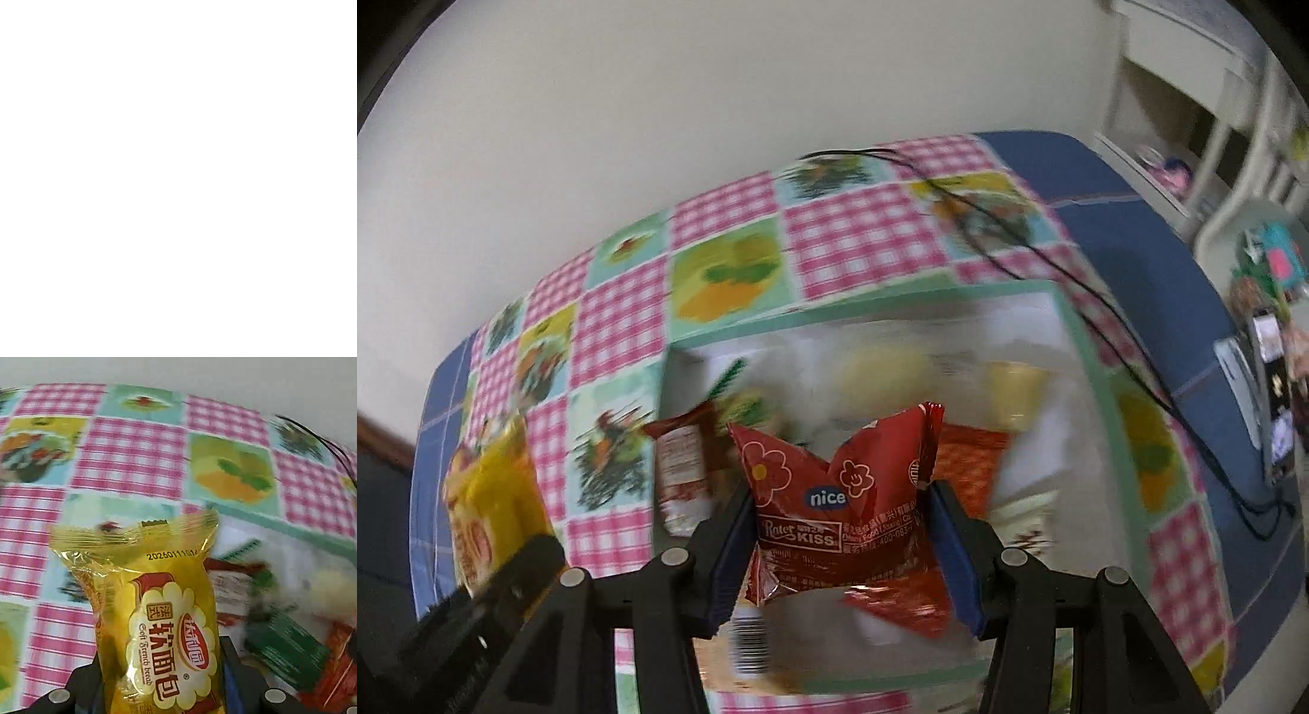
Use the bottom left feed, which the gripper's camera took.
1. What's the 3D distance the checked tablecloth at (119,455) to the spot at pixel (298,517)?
0.224 meters
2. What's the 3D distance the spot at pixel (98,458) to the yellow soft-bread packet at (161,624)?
0.267 meters
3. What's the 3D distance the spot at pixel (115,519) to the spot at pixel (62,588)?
0.086 meters
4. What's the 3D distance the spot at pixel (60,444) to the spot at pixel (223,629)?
0.276 meters
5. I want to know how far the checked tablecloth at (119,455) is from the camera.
0.315 meters
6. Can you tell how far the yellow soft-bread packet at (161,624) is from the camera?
0.084 meters
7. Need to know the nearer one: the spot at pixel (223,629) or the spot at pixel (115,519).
the spot at pixel (223,629)
